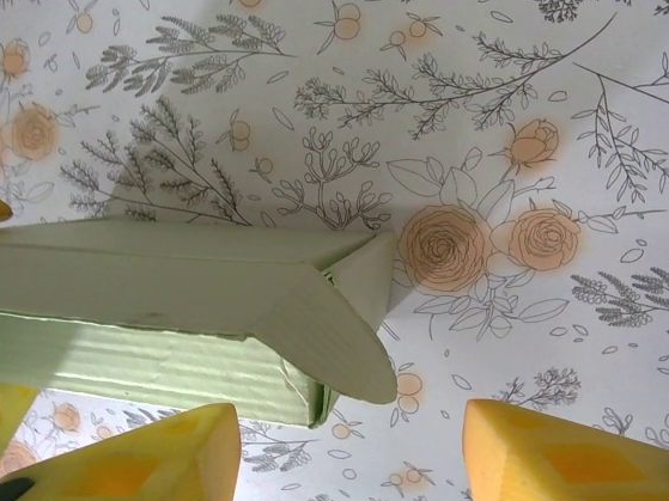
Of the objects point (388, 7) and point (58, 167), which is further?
point (58, 167)

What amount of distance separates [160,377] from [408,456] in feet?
0.465

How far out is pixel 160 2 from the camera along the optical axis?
0.220 m

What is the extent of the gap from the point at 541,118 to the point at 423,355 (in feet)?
0.372

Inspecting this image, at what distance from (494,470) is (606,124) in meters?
0.156

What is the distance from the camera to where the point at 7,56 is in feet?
0.809

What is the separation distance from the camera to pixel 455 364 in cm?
20.9

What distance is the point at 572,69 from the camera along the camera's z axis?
179 millimetres

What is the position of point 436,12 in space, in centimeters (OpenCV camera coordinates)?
(4.2, -9.8, 18.9)

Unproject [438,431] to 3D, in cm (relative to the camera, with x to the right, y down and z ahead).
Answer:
(4.8, 8.4, 21.6)

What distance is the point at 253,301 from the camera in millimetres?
100

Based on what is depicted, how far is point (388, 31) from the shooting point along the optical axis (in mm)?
195

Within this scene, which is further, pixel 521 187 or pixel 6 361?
pixel 521 187

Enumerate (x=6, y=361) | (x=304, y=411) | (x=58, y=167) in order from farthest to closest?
(x=58, y=167) → (x=6, y=361) → (x=304, y=411)

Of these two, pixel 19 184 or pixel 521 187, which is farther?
pixel 19 184

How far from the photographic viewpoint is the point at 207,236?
0.187m

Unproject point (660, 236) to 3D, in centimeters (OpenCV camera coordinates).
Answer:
(12.9, -0.6, 18.0)

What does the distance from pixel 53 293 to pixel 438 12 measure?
17.2cm

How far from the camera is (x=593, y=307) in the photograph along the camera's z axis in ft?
0.625

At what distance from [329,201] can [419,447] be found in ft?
0.405

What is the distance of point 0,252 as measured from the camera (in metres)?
0.140

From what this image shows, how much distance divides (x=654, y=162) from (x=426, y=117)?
0.296 feet

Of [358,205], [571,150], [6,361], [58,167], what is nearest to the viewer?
[6,361]
